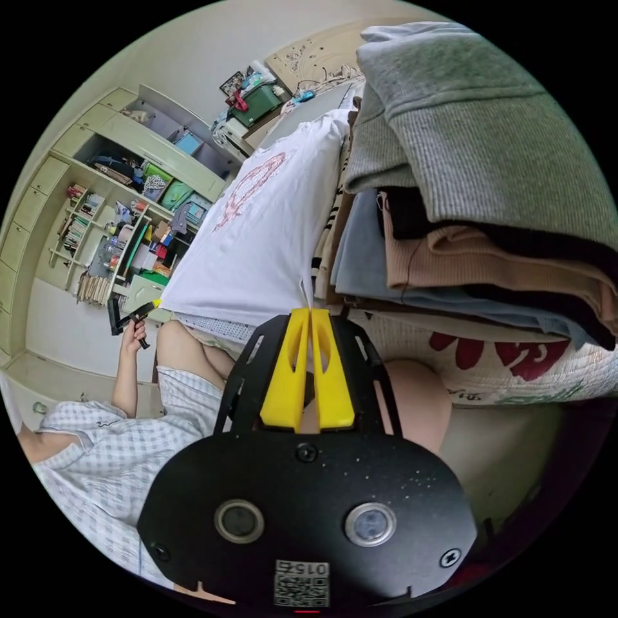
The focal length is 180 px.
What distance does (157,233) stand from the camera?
82.84 inches

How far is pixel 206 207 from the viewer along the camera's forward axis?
2.701 meters

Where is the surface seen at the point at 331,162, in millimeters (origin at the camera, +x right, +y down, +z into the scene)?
(61, -436, 412)

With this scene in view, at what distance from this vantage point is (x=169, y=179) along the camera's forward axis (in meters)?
1.926

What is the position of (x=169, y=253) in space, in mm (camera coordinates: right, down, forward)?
(-2572, -1125, 2646)

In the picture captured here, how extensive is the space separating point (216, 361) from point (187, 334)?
0.211m

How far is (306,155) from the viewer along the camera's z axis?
1.630 feet

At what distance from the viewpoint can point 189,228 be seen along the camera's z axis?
241.6cm

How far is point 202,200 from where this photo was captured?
258.9 centimetres

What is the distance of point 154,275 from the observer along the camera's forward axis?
7.564 ft

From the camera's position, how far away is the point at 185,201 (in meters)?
2.328

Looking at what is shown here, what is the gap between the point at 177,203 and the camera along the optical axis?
7.255 feet

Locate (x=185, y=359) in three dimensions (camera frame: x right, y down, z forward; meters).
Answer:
(-0.554, 0.195, 0.684)
